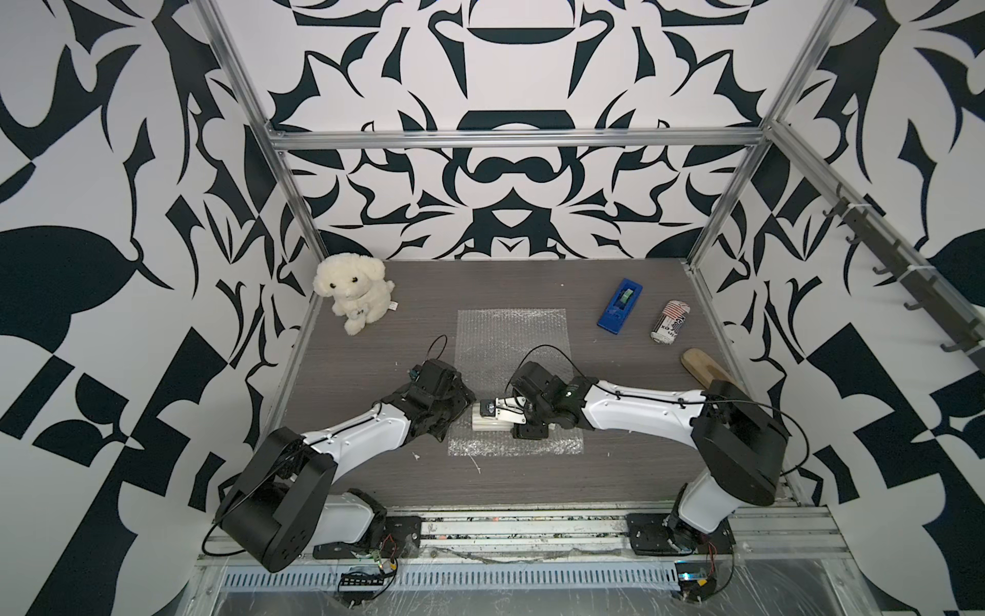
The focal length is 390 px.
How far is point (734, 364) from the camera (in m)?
1.055
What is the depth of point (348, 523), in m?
0.591
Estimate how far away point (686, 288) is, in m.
1.219
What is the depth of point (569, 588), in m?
0.706
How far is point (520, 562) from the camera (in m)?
0.731
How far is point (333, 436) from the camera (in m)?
0.498
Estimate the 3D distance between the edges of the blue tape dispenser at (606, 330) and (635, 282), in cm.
15.8
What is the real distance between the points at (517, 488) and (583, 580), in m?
0.194
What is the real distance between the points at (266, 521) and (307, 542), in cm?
6.3
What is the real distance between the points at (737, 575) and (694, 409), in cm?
47.3
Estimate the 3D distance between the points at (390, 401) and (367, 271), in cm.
40.8
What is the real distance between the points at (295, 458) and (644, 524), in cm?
65.8
